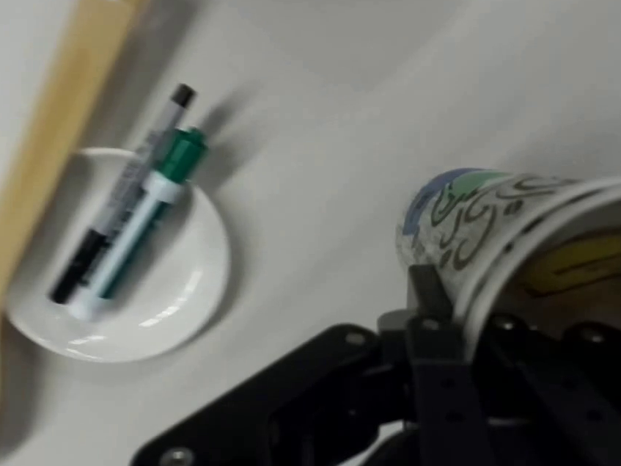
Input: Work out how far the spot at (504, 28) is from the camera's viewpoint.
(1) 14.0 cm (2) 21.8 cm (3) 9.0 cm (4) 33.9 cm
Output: 4
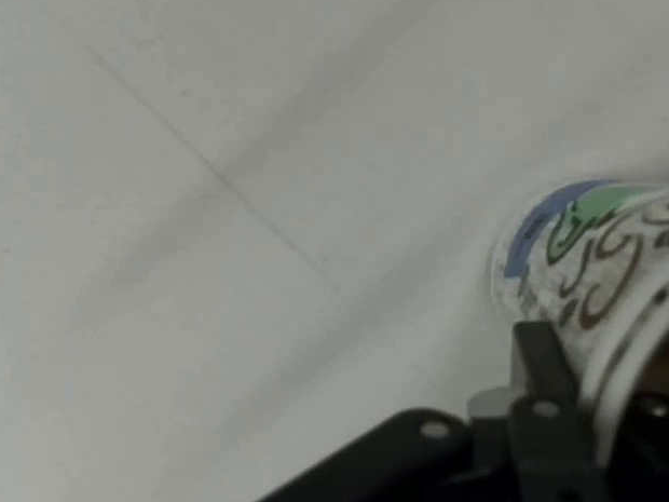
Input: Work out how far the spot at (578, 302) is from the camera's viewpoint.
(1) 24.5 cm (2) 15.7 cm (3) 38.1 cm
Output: 2
